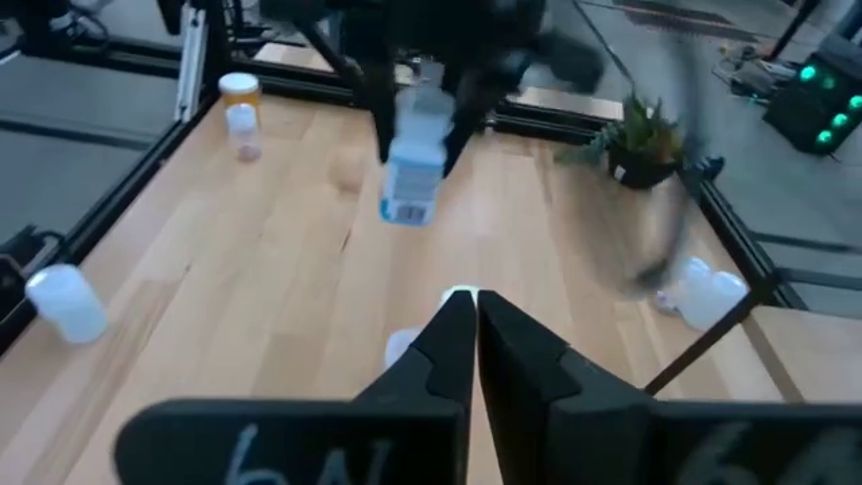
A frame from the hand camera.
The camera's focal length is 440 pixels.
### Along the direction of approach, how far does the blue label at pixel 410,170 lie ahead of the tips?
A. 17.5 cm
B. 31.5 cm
A

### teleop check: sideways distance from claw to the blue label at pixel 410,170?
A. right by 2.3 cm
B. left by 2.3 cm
B

